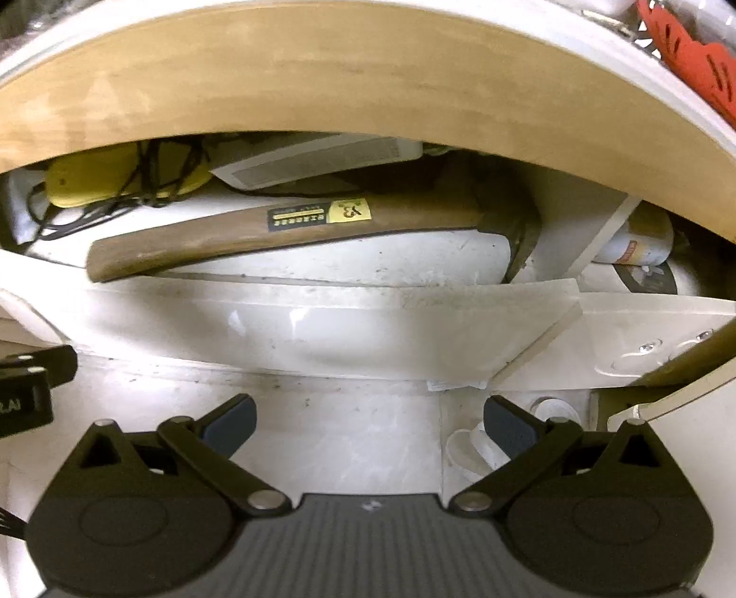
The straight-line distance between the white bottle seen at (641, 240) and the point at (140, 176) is 385 mm.
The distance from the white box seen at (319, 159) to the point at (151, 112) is 131 mm.
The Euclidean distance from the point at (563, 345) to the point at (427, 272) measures 115 mm.
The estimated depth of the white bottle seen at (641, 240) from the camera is 214 mm.
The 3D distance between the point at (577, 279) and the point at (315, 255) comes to 190 mm.
